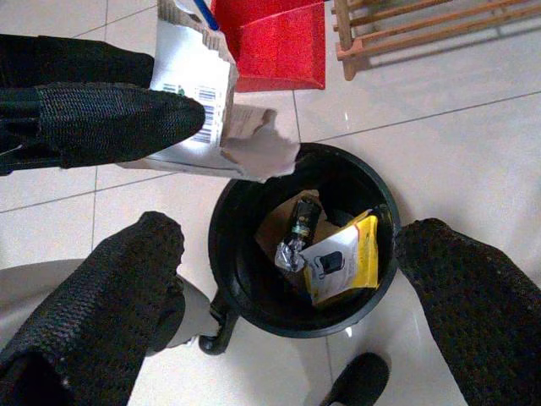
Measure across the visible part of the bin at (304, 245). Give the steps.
Real span ≈ 27.8 cm
Edge pixels: (219, 289), (393, 200)
Span in pixels = √((393 − 219)² + (289 − 200)²) = 195 px
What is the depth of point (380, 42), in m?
0.708
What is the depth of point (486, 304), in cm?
7.0
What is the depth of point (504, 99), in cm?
62.3
